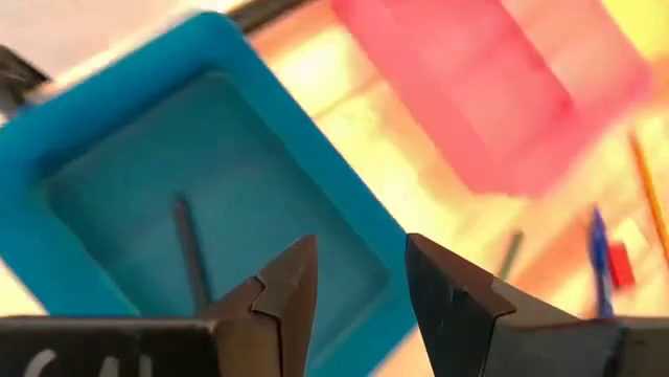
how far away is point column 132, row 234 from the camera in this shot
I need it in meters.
0.252
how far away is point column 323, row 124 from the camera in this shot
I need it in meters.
0.299
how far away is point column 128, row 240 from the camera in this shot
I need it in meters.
0.251
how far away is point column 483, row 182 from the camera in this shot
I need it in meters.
0.298
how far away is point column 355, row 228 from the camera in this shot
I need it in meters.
0.289
